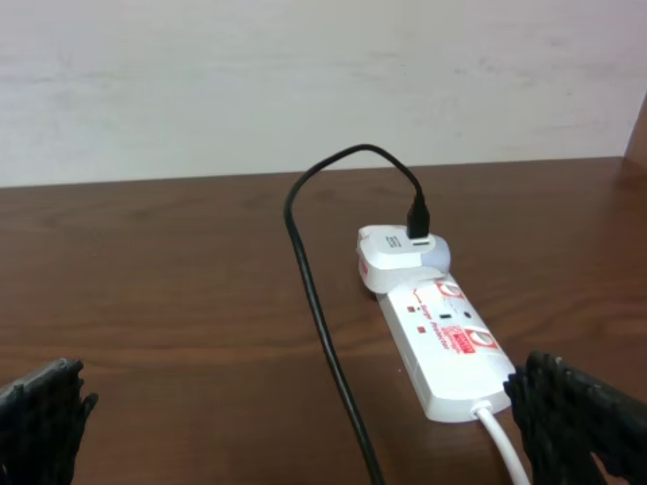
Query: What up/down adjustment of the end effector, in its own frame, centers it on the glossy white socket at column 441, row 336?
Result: Down 11.4 centimetres.
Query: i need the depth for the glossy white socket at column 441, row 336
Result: 30.2 centimetres.
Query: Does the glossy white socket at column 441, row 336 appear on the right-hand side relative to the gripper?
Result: Yes.
